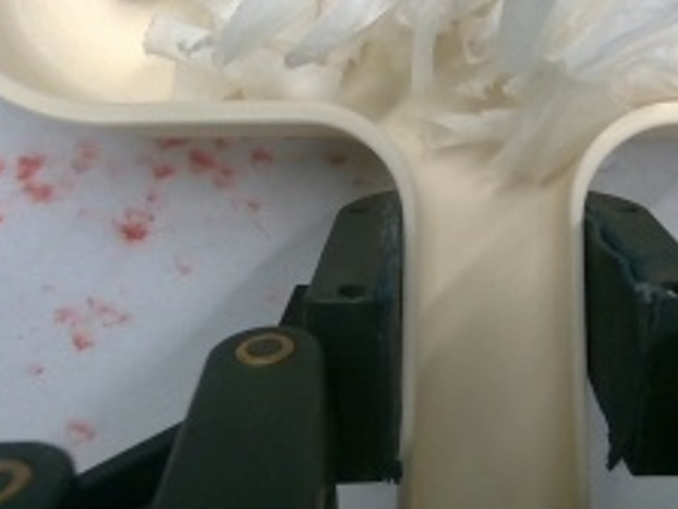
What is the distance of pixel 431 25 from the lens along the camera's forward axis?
0.093 meters

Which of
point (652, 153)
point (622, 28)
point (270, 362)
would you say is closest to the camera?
point (270, 362)

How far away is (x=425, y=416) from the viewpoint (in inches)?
3.67

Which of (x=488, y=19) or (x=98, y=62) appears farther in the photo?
(x=98, y=62)

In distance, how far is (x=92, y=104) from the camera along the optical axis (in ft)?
0.308

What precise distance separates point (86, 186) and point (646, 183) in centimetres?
9.7

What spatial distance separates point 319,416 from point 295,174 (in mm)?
68

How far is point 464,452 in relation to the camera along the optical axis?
0.092m

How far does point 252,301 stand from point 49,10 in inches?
2.19

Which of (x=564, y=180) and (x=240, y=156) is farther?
(x=240, y=156)

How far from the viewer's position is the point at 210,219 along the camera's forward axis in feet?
0.394

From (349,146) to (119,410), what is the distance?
0.200 ft

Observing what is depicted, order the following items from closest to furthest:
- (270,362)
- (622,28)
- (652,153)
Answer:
(270,362)
(622,28)
(652,153)

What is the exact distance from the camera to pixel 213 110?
0.091 m

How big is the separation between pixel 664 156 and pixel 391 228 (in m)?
0.055

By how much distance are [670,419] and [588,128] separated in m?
0.043

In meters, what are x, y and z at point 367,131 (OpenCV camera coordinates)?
(0.004, -0.016, 0.088)

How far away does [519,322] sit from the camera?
93 millimetres

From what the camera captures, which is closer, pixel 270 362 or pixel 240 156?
pixel 270 362

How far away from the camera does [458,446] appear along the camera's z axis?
0.092 m

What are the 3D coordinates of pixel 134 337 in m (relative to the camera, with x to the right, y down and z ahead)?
(-0.035, 0.015, 0.122)

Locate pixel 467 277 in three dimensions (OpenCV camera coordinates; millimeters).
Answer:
(19, 3, 95)

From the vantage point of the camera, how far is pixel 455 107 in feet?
0.318
